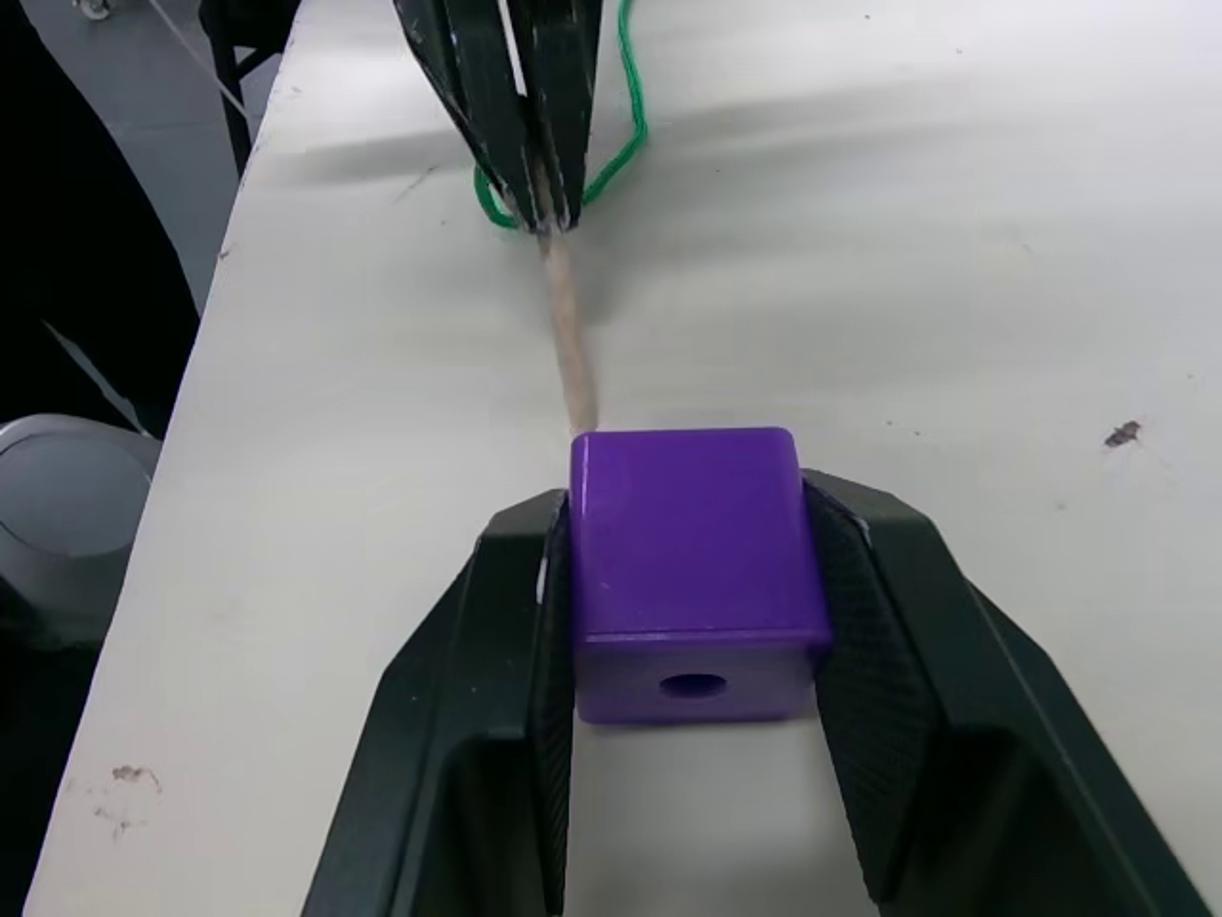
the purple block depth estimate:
7.7 cm.
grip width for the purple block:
2.6 cm.
